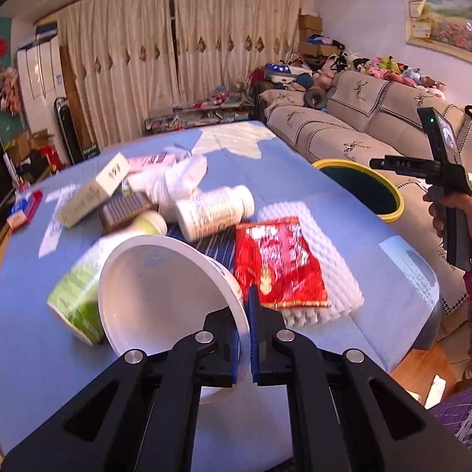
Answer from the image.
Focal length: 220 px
I want to know how far the green carton is from the camera. (Unit: cm) 13.6 cm
From the camera's point of view, which is nearer: the bench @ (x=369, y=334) or the pale box? the bench
Is the white bottle farther from the camera than the red wrapper, or is it the other way around? the white bottle
In the real world, how wide is the white bottle (cm)? 4.6 cm
Could you tell me how long the white bottle is in the real world (cm)? 9.1 cm
Of the two, the brown block and the white bowl, which is closest to the camera? the white bowl
Using depth, how far is the pale box @ (x=97, y=189) from the red wrapper @ (x=278, y=261) (cm)? 23.1 cm
